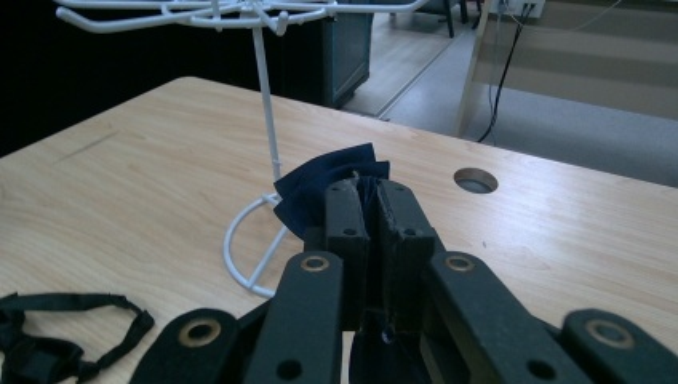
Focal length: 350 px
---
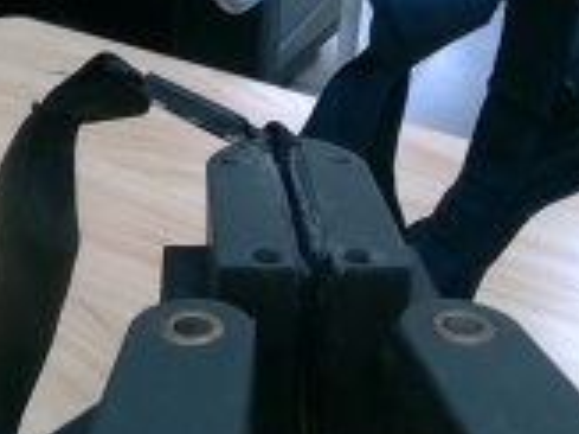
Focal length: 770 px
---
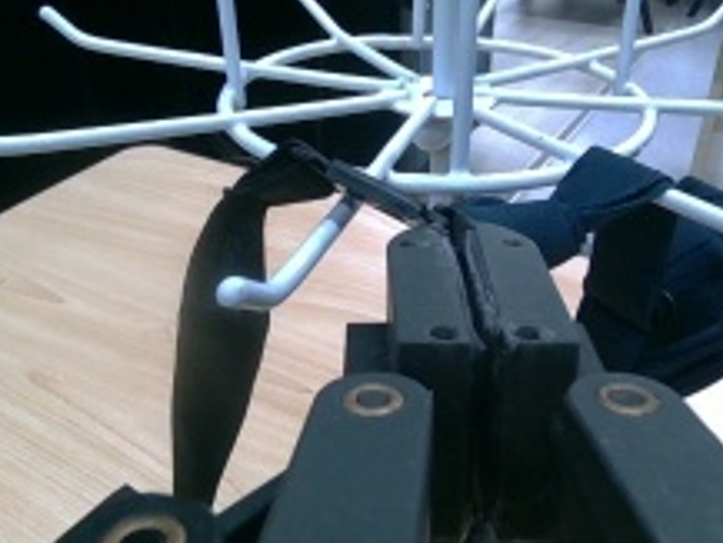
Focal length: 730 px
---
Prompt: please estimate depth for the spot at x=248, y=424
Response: 14 inches

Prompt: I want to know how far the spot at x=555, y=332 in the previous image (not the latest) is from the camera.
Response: 15 inches

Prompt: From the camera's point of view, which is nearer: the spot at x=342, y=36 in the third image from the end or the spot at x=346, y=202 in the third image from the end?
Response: the spot at x=346, y=202 in the third image from the end

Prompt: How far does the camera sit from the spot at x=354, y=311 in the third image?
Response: 17 inches

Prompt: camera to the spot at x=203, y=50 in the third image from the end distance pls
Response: 57 inches

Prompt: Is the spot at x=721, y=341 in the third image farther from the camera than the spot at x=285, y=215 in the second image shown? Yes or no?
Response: yes

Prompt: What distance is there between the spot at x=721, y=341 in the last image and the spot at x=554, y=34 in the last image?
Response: 121 inches

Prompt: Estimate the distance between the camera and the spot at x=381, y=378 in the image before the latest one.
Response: 3 inches

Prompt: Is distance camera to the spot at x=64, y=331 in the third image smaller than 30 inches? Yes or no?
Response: yes

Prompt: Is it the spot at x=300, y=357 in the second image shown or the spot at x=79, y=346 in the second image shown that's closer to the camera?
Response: the spot at x=300, y=357 in the second image shown

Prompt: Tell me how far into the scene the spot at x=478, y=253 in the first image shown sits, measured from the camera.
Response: 13 inches

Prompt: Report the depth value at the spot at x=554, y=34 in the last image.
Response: 116 inches

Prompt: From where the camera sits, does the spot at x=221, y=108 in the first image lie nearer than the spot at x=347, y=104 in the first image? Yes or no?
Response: yes

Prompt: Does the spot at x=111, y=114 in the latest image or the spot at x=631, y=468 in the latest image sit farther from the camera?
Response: the spot at x=111, y=114 in the latest image

